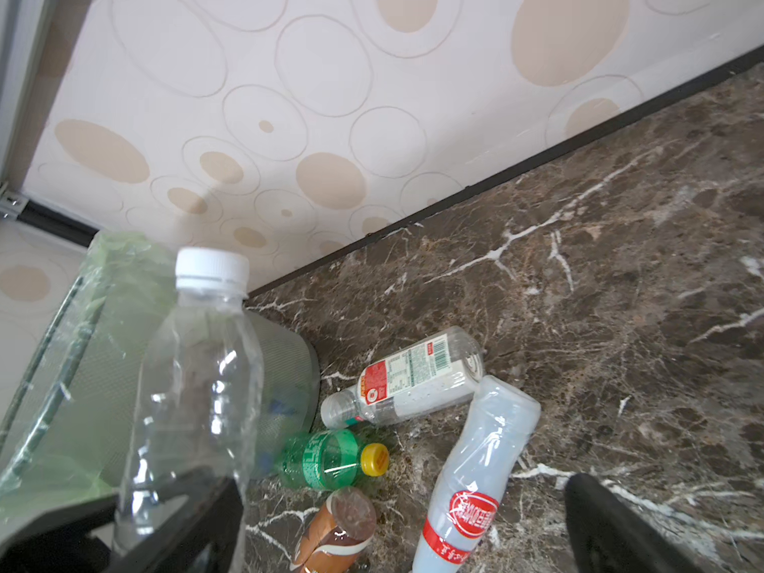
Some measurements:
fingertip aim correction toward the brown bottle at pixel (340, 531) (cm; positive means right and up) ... -5.9, -24.2
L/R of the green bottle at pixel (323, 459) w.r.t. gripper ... left
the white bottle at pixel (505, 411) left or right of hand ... right
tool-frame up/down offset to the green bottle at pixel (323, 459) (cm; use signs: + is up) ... -22.6
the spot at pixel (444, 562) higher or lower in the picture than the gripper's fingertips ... lower
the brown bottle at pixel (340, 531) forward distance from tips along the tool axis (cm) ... 13.5
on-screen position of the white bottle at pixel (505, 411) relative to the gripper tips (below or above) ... above
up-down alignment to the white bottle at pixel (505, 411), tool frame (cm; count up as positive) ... -10.8
